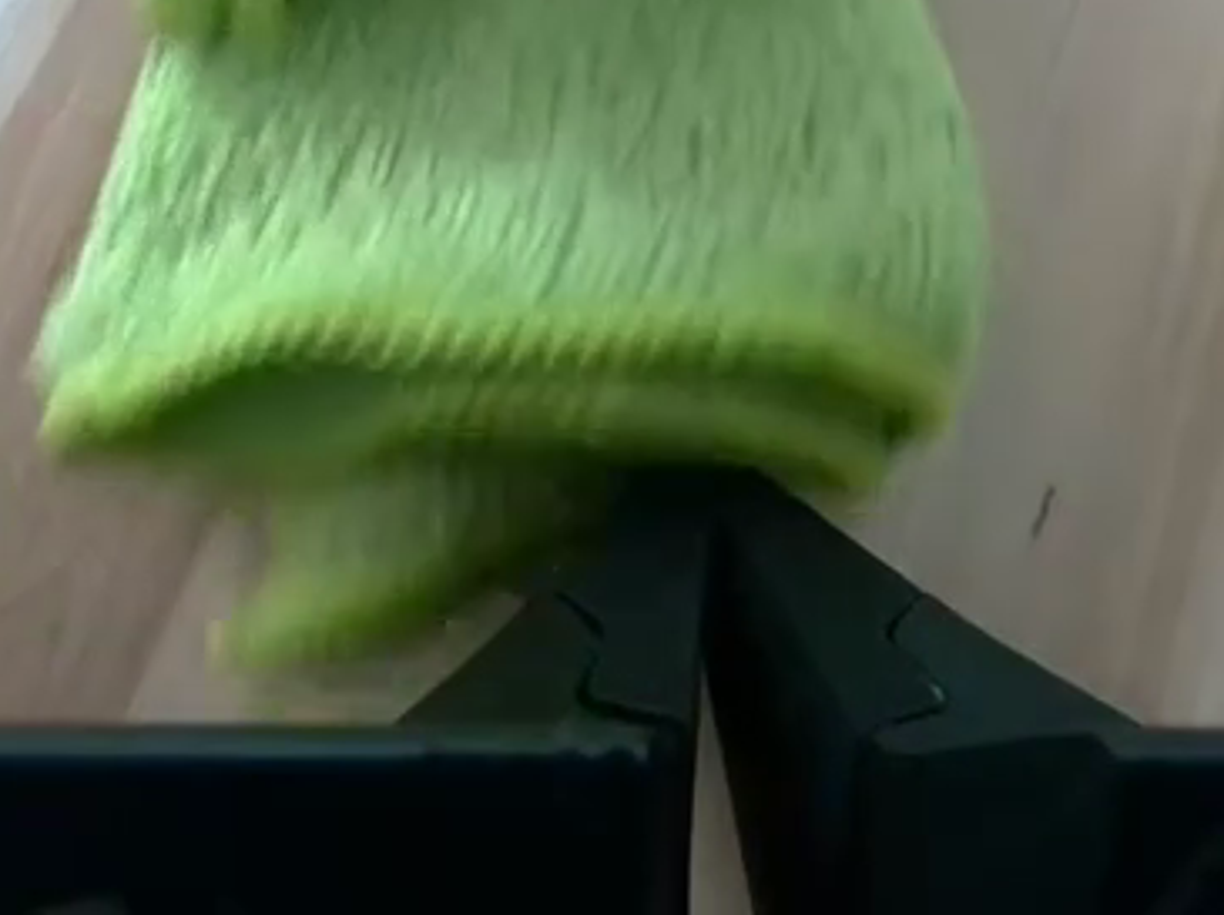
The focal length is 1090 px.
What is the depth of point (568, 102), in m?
0.110
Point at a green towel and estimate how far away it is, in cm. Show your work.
Position in the image: (534, 222)
Opposite edges: (105, 184), (977, 184)
Span in pixels = 977 - 105 = 872 px
Physical span ~ 8.7 cm
Depth = focal length * physical span / span in pixels = 1090 * 8.7 / 872 = 10.9 cm
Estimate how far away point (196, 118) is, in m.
0.111
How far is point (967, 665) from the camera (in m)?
0.064
